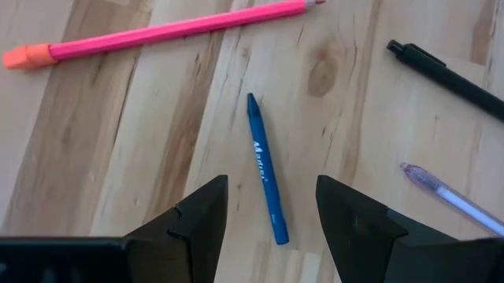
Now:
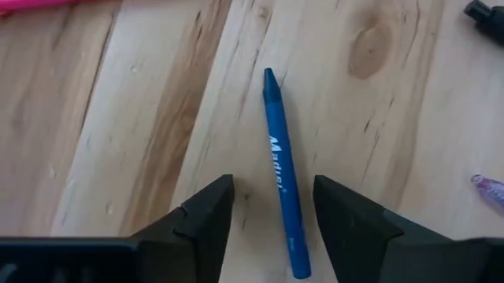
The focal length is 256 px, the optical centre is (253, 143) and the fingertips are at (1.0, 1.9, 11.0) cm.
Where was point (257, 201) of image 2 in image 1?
[247, 189]
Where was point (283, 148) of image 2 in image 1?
[263, 149]
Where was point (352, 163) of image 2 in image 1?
[315, 158]
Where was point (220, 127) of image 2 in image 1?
[216, 137]
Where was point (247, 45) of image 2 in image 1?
[234, 76]
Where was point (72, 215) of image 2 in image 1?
[109, 208]
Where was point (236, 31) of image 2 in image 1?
[225, 66]
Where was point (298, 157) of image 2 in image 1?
[275, 155]
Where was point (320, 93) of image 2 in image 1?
[289, 108]
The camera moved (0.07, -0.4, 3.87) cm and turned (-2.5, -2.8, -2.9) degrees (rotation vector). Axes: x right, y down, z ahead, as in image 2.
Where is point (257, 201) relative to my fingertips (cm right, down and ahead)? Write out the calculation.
Same point in image 1: (247, 189)
Lens distortion: small
Corrected for the turn = (247, 189) rotated by (2.5, 2.8, 2.9) degrees = (257, 178)
Shift in y = 178 - 201 = -23 px
Pixels from centre = 178 - 143 = 35 px
Depth = (focal length * move down - pixels from centre * move ahead) / shift = (256 * (-0.4) - 35 * 3.87) / (-23) = (-102.4 - 135.45) / (-23) = -237.85 / (-23) = 10.3 cm
Right of the camera = (x - centre x) * depth / focal length = (257 - 253) * 10.3 / 256 = 0.2 cm
Down from the camera = (y - centre y) * depth / focal length = (201 - 143) * 10.3 / 256 = 2.3 cm
Offset = (right, down, depth) - fingertips = (0.2, 2.3, 10.3) - (1.0, 1.9, 11.0) = (-0.8, 0.4, -0.7) cm
If I closed now, would that point be between the fingertips? yes
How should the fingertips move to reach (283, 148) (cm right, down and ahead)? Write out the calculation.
Same point in image 1: (263, 149)
Lens distortion: small
Corrected for the turn = (263, 149) rotated by (2.5, 2.8, 2.9) degrees = (276, 139)
Shift in y = 139 - 148 = -9 px, too small to triangulate
Depth ≈ 10.0 cm
Right of the camera = (x - centre x) * depth / focal length = (283 - 253) * 10.0 / 256 = 1.2 cm
Down from the camera = (y - centre y) * depth / focal length = (148 - 143) * 10.0 / 256 = 0.2 cm
Offset = (right, down, depth) - fingertips = (1.2, 0.2, 10.0) - (1.0, 1.9, 11.0) = (0.2, -1.7, -1.0) cm
If I closed now, would that point be between the fingertips? no
